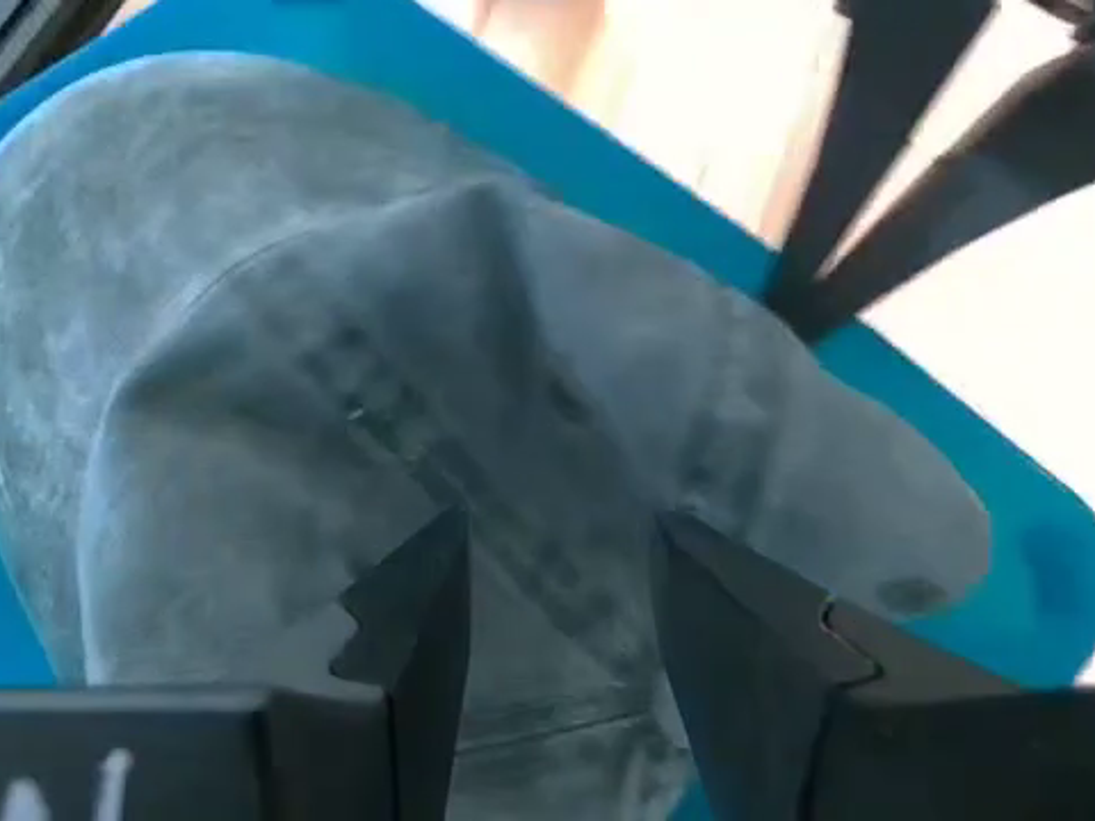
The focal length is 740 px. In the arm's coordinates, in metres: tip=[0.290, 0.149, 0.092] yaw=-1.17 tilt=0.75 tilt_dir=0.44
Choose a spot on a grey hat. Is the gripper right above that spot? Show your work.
Grey hat: at (295, 334)
Going straight down, the gripper lands at: (555, 597)
Error right in the image ≈ -0.052 m
Error up in the image ≈ 0.050 m
Image right, in the arm's axes = (cos(yaw), sin(yaw)) = (cos(-1.17), sin(-1.17)) = (0.390, -0.921)
Image up, in the arm's axes = (-sin(yaw), cos(yaw)) = (0.921, 0.390)
Move = error right × image right + error up × image up = -0.052 × (0.390, -0.921) + 0.050 × (0.921, 0.390) = (0.026, 0.067) m
Goal = tip + move = (0.290, 0.149) + (0.026, 0.067) = (0.316, 0.216) m
Distance to move = √(0.026² + 0.067²) = 0.072 m
Lined up (within 0.02 m)? 0.072 ≥ 0.02, so no
